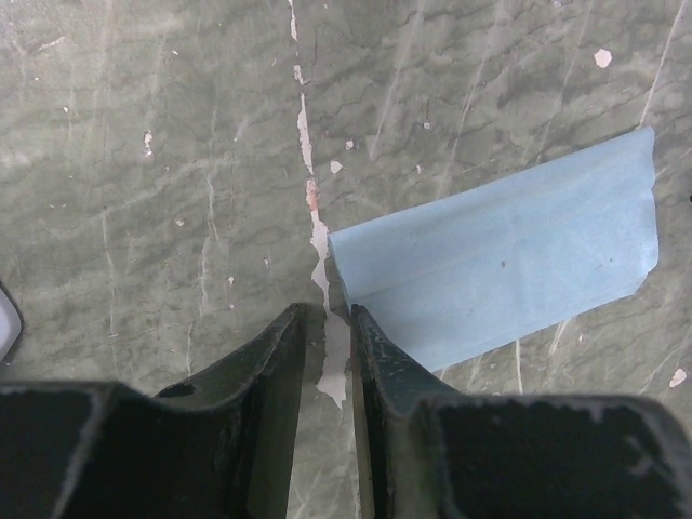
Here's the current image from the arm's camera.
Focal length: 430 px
Question: Estimate the straight-line distance from the gripper tips to the light blue-grey rectangular cloth at pixel [460, 275]. No need to be exact. Spell it out.
Answer: Five centimetres.

